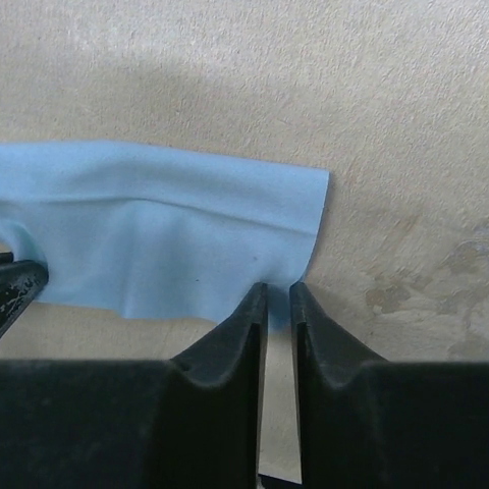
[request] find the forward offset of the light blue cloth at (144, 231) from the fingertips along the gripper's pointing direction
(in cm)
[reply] 1.6
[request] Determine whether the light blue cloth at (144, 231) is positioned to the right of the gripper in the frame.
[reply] No.
